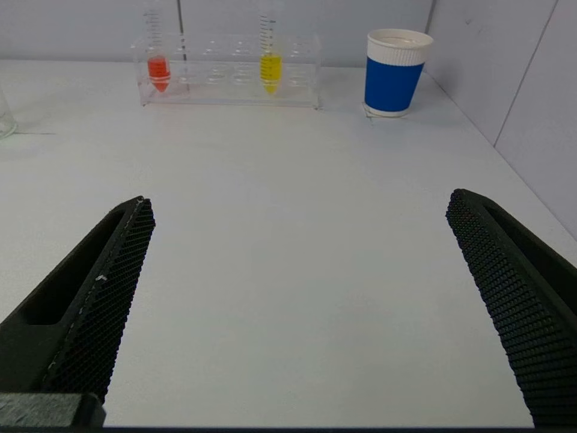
Query: What's the range from the camera to the spot at [175, 303]?
Result: 0.263 meters
Query: What's nearer the camera in this picture, the spot at [416, 390] or the spot at [67, 154]?
Result: the spot at [416, 390]
Query: Tell me which of the spot at [31, 261] and the spot at [263, 403] sits nearer to the lens.
Result: the spot at [263, 403]
Query: Given the spot at [396, 49] and the spot at [86, 311], return the one farther from the camera.
Result: the spot at [396, 49]
Query: Checking: how far is the spot at [416, 390] from the spot at [175, 303]?
Result: 0.160 meters
Query: Judging from the image, how far is the spot at [263, 403] from the spot at [31, 261]?
Result: 0.207 meters
Query: Measure the straight-line distance from the spot at [86, 311] to the spot at [67, 154].
Result: 0.394 meters
